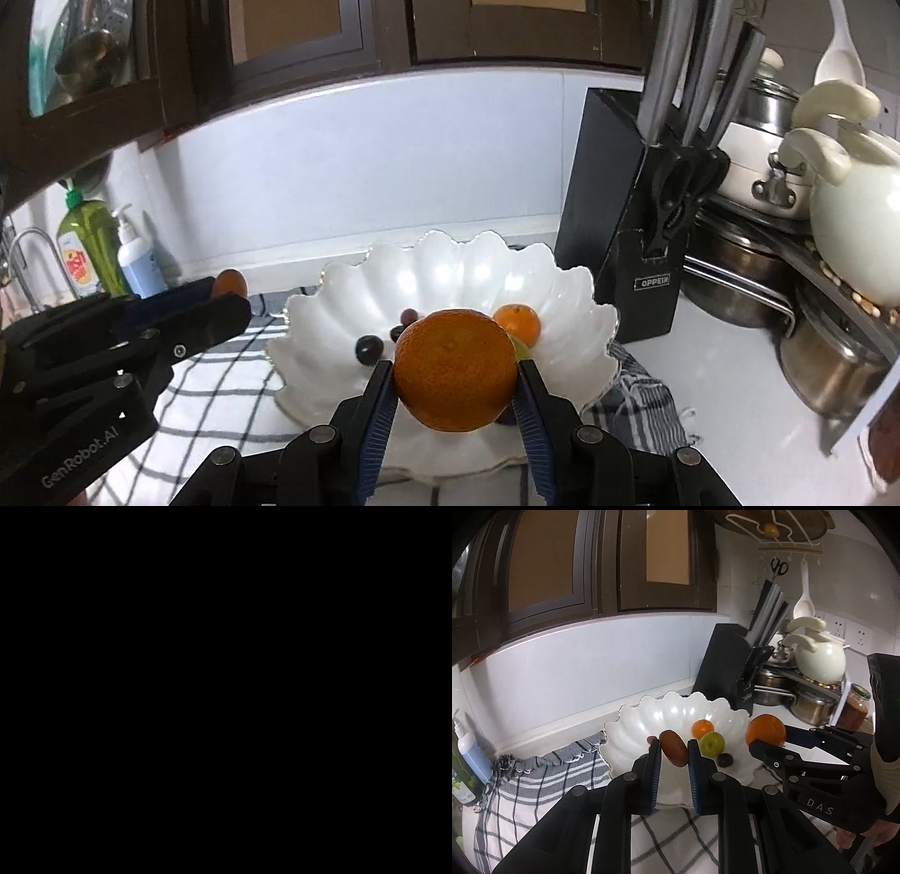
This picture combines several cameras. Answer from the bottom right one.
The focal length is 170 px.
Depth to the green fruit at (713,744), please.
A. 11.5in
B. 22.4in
A
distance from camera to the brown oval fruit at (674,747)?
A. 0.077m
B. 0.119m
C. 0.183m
B
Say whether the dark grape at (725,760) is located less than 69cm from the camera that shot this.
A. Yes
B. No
A
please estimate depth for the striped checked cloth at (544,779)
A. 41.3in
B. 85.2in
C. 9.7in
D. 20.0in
C
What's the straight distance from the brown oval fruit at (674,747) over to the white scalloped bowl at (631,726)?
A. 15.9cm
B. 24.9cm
B
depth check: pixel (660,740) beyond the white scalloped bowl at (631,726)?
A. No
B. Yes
A
